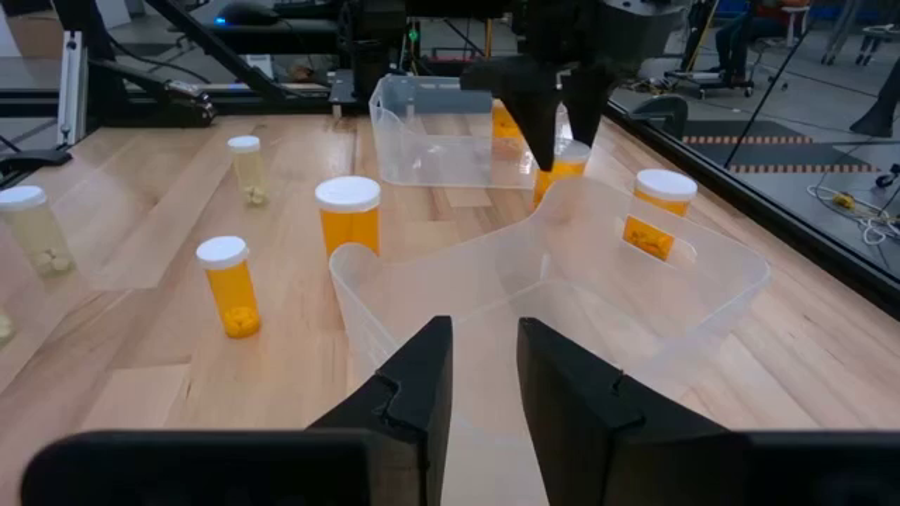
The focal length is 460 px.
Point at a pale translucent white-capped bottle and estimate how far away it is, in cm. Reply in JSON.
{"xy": [245, 145], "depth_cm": 41.1}
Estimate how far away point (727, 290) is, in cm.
27.2
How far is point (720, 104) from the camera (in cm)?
418.1
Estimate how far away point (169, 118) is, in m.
0.605
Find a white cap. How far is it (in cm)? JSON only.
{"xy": [348, 194], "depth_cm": 31.6}
